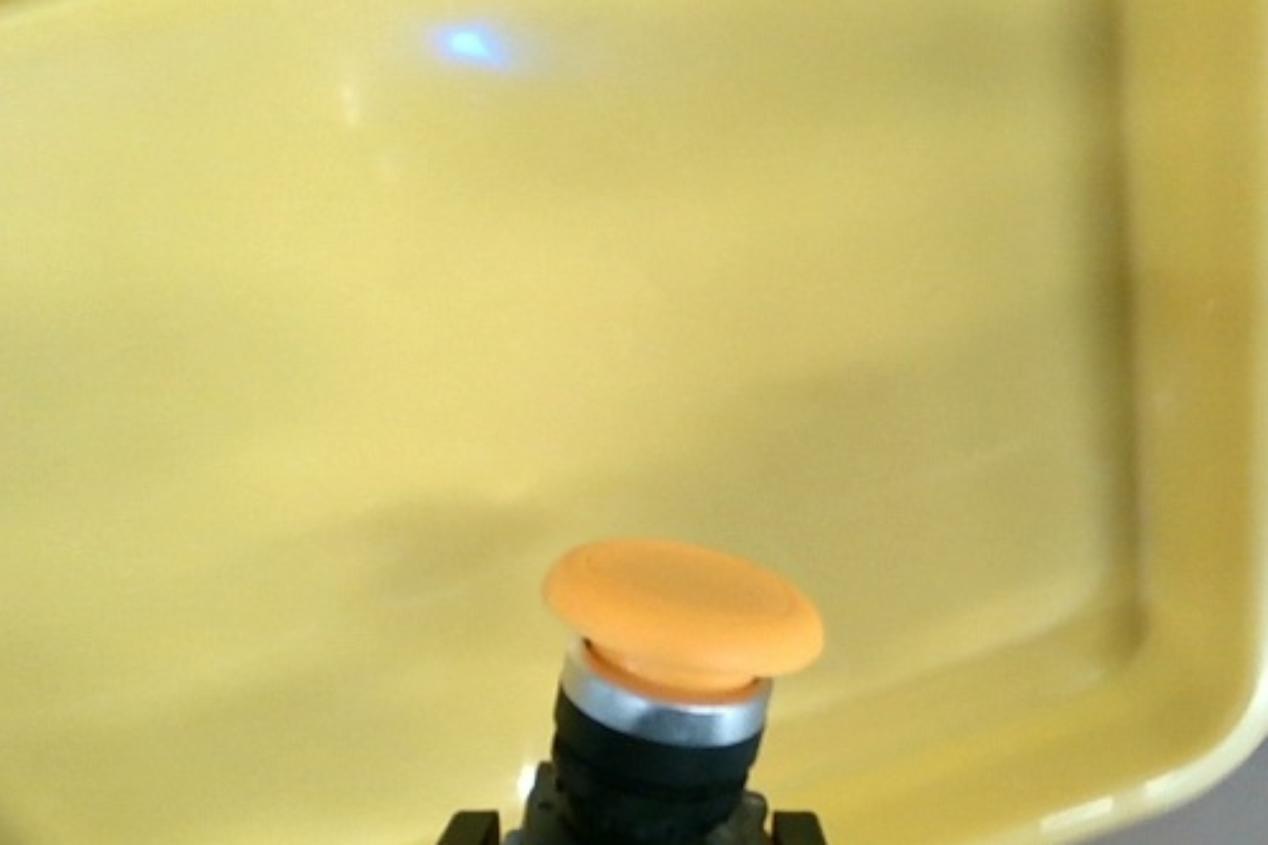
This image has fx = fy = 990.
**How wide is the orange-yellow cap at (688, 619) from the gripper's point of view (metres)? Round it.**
0.04 metres or so.

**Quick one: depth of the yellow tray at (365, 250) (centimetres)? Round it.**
Somewhere near 19 centimetres.

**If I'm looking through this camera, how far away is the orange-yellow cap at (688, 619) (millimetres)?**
About 135 millimetres from the camera.

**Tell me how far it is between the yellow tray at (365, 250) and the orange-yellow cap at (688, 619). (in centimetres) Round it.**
10 centimetres

